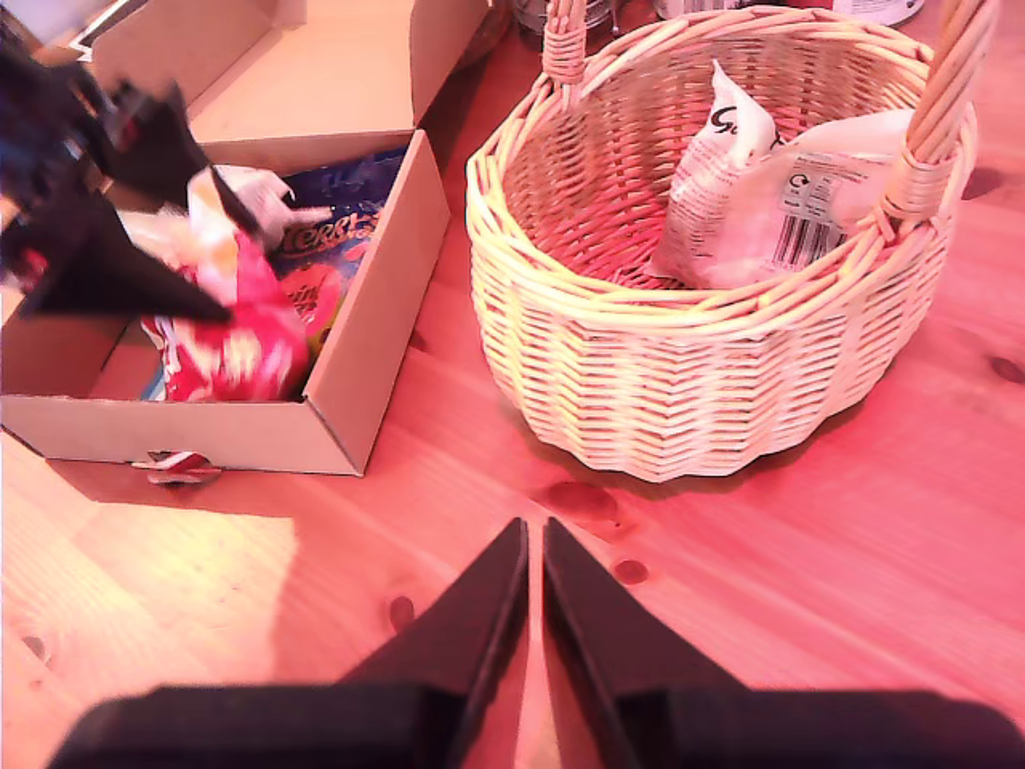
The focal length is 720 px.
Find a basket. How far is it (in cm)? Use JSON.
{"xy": [641, 370], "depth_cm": 25.5}
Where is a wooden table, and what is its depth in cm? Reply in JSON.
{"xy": [769, 577], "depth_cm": 29.6}
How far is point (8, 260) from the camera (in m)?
0.278
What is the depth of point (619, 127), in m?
0.349
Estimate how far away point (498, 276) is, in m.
0.272
